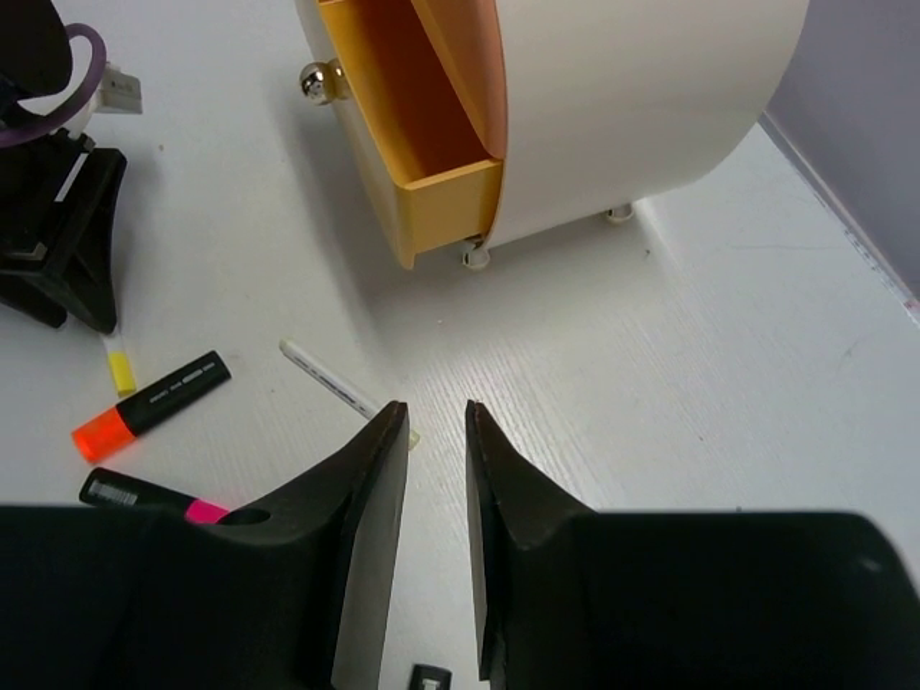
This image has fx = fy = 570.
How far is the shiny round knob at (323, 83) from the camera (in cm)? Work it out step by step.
Real size ~ 2.3 cm
Opposite edges: (316, 61), (329, 102)
Size in pixels = sqrt((329 - 316)**2 + (102 - 61)**2) = 43 px
Distance = focal length * real size / size in pixels = 570 * 2.3 / 43 = 30.5 cm
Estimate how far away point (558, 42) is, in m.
0.24
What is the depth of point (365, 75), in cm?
35.9
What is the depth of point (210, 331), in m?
0.41
